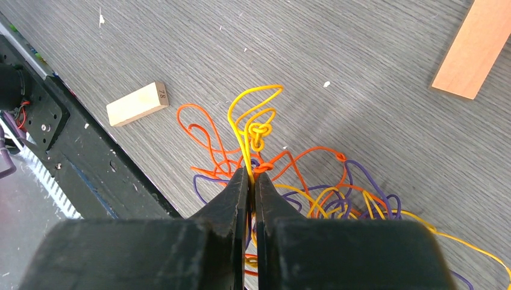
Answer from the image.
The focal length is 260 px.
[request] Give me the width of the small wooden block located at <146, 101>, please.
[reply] ~28 mm.
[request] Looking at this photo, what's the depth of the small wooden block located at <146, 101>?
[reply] ~266 mm.
